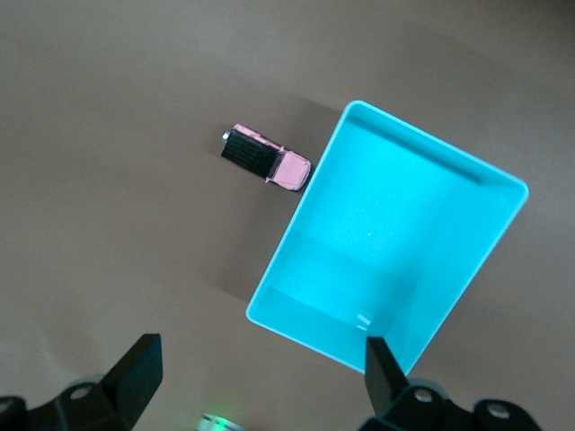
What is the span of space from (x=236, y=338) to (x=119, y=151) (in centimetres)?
35.9

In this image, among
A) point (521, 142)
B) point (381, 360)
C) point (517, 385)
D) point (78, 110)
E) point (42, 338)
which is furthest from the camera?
point (42, 338)

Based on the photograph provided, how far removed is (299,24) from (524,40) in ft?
0.988

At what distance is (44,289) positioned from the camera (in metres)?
0.603

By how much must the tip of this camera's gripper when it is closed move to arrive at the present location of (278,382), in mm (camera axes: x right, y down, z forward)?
(-10, 229, 441)

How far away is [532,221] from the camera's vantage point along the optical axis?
20.06 inches

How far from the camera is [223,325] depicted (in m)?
0.589

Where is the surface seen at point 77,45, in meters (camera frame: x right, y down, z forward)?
(-0.313, -0.253, 0.508)

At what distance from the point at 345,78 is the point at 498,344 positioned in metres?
0.481

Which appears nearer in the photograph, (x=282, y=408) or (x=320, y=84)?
(x=320, y=84)

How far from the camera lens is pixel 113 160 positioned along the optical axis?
542 mm

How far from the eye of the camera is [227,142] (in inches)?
18.48

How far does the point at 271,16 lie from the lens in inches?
18.84

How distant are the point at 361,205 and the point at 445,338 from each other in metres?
0.262

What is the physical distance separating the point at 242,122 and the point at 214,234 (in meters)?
0.180

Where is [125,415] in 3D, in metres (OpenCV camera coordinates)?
(-0.055, 0.067, 0.116)

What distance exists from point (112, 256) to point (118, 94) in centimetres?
26.0

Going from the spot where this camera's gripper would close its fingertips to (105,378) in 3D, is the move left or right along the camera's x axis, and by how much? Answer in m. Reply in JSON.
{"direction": "left", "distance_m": 0.051}

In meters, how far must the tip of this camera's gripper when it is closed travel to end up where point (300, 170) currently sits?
0.353

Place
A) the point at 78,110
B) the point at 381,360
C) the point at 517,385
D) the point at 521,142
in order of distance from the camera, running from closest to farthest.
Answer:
the point at 381,360, the point at 521,142, the point at 78,110, the point at 517,385

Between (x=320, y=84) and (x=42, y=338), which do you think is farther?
(x=42, y=338)

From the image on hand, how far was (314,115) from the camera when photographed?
50.4 cm

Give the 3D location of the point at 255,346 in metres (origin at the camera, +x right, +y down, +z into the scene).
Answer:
(-0.058, 0.221, 0.592)

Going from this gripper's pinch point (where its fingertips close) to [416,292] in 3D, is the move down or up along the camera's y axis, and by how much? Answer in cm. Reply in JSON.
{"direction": "down", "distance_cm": 5.6}

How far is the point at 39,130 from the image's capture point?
540 millimetres

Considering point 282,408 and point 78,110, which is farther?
point 282,408

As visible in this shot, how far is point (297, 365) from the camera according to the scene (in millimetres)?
594
